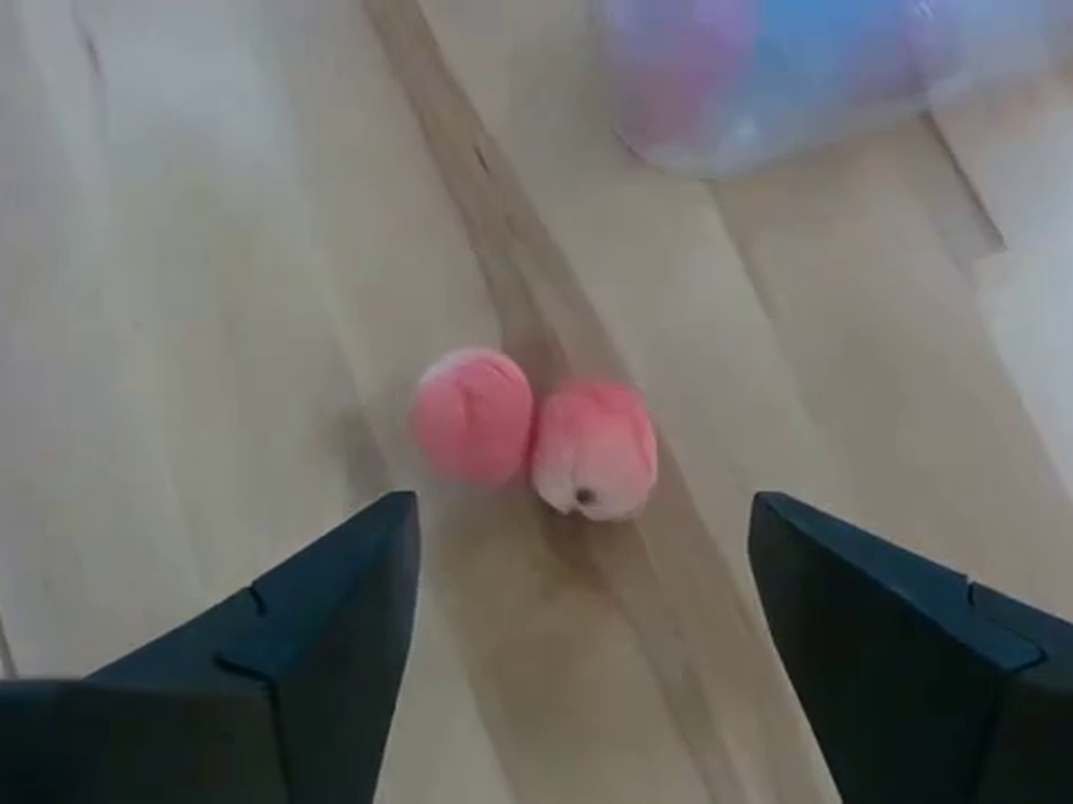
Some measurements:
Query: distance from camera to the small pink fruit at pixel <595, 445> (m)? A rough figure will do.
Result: around 0.13 m
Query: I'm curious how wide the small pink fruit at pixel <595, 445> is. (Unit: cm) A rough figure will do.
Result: around 2 cm
